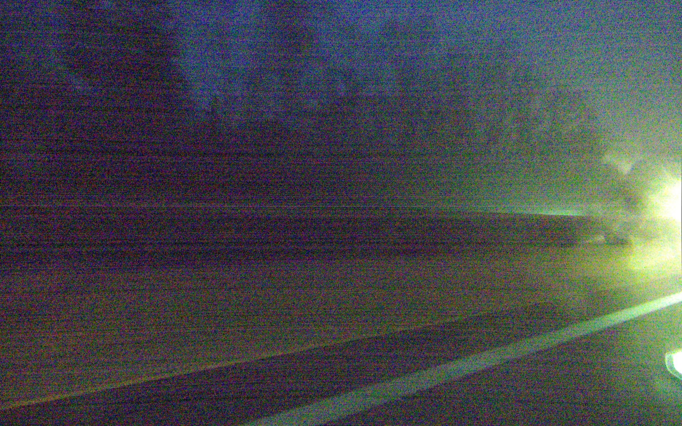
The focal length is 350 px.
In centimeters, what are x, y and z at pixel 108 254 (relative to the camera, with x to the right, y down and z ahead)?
(-247, 40, 368)

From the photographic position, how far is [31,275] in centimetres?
289

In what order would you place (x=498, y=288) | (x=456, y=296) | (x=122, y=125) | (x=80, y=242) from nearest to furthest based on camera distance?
1. (x=80, y=242)
2. (x=456, y=296)
3. (x=498, y=288)
4. (x=122, y=125)

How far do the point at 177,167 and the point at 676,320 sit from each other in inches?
1268

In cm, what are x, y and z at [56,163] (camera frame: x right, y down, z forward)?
(-2411, -425, 2940)

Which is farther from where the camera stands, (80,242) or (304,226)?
(304,226)

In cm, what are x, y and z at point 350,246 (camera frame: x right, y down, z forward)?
(10, 45, 518)

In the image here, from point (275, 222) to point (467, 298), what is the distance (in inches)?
128

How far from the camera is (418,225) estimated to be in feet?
22.4

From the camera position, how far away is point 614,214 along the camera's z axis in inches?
509

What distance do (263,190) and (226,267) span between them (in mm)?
32083

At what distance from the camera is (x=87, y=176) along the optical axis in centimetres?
2766

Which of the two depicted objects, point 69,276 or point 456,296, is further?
point 456,296

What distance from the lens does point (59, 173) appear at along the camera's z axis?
86.0ft

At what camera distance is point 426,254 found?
5.23m

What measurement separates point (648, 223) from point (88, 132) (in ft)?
137

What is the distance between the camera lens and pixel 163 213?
190 inches

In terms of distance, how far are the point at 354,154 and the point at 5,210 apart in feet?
174

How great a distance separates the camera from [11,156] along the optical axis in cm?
1819

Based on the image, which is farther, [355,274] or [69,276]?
[355,274]

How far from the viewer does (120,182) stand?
2676 centimetres

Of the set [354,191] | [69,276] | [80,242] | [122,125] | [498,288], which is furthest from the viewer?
[354,191]

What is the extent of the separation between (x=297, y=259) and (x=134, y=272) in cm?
169
